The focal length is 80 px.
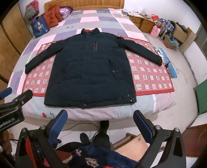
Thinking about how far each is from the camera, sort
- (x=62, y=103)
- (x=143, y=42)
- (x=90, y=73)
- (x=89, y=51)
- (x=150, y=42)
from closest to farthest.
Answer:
(x=62, y=103) → (x=90, y=73) → (x=89, y=51) → (x=143, y=42) → (x=150, y=42)

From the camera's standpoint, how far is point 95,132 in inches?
33.61

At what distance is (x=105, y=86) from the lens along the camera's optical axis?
0.506 meters

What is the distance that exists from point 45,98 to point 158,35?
10.799 feet

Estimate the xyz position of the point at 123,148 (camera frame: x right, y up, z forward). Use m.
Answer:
(0.188, -0.516, 0.511)

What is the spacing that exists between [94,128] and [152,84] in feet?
2.607

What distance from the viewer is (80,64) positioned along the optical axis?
22.55 inches

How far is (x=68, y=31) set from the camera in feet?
2.691

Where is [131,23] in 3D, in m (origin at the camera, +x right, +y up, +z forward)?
(0.572, 1.210, 1.042)

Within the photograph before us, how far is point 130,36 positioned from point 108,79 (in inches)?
28.60

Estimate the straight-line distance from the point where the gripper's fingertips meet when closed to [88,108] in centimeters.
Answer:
35.8

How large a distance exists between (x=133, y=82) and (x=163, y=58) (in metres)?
0.807

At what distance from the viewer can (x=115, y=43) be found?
26.48 inches

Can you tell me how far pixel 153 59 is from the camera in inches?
25.00

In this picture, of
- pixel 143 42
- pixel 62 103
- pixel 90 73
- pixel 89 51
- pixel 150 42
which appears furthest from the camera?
pixel 150 42

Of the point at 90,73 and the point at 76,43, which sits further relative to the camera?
the point at 76,43

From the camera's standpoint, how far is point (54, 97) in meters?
0.462

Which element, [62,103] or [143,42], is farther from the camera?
[143,42]

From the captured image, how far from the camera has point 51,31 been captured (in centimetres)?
86.1

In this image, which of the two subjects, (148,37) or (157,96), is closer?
(157,96)

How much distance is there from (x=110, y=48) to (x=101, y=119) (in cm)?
58.7

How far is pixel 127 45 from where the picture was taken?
65.3 cm

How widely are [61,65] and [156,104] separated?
0.817 metres

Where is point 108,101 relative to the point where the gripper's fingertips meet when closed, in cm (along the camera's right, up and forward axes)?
(3.9, -4.6, 33.7)

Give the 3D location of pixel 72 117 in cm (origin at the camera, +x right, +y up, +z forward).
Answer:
(-17.7, -18.8, 45.0)

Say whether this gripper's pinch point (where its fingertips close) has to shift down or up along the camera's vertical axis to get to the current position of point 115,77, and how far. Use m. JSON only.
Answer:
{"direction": "up", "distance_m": 0.107}

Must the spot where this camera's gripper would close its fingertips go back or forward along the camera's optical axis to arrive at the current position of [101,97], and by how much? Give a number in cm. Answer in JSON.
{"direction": "forward", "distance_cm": 34.2}
